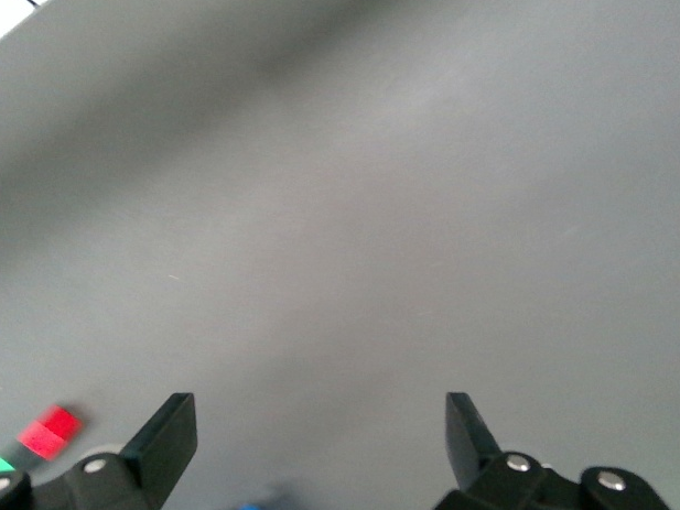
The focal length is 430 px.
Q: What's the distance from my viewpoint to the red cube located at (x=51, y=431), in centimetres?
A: 51.4 cm
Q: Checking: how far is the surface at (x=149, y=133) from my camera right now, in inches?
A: 18.2 in
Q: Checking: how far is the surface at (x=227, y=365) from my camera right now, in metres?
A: 0.504 m
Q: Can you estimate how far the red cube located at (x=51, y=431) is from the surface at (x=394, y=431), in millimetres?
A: 419 mm
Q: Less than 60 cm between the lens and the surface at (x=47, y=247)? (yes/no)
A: yes
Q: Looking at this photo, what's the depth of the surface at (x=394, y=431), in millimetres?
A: 516 mm
